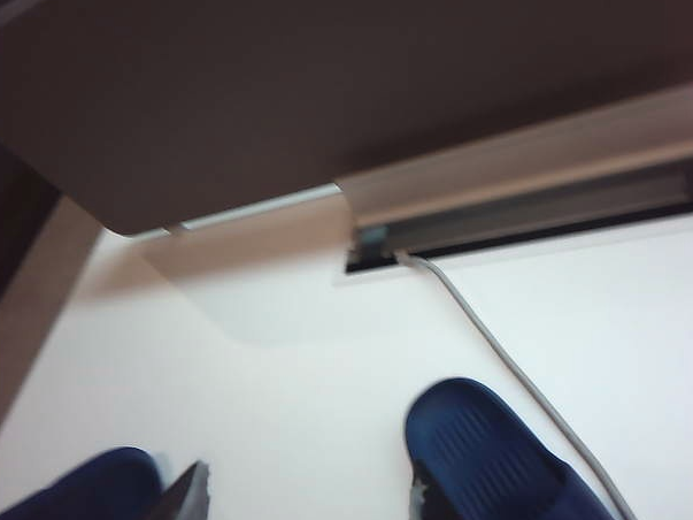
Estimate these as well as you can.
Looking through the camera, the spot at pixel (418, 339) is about 0.499 meters away.
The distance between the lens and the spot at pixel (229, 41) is 0.517 meters.
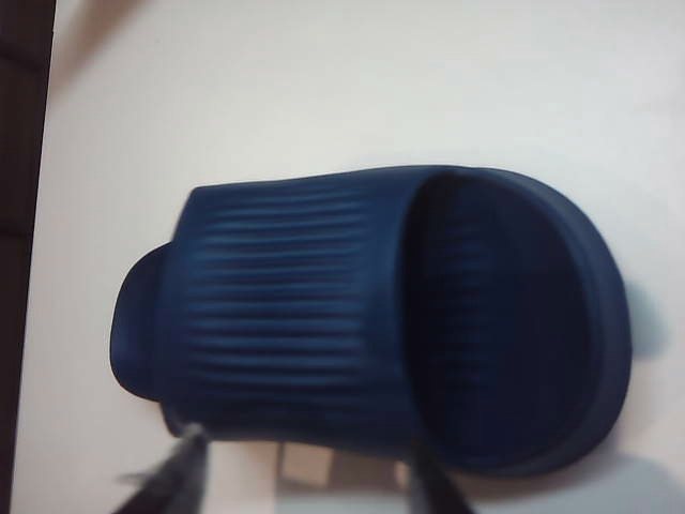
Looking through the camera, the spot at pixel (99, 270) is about 0.385 meters away.
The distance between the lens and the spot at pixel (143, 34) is 0.433 meters.
